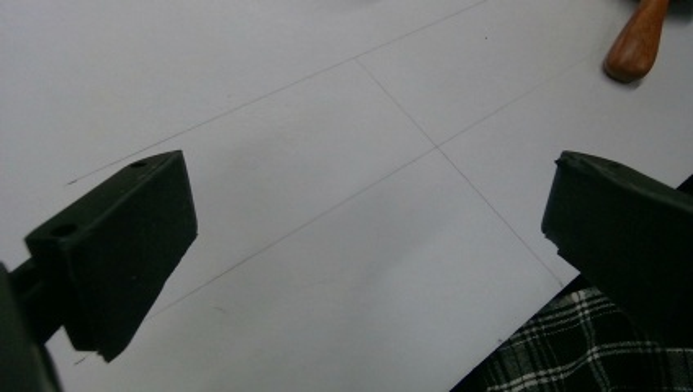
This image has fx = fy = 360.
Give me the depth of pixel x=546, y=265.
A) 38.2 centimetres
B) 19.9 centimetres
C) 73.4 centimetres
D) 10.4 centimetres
B
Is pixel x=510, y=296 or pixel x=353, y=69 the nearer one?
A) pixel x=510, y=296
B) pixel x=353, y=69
A
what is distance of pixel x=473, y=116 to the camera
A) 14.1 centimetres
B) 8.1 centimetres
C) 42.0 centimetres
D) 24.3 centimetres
D
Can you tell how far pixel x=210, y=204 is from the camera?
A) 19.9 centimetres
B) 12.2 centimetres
A
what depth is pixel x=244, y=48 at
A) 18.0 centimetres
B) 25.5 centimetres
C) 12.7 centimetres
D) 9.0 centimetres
B
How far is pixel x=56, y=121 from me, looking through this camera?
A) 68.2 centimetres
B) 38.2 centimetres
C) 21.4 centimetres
C
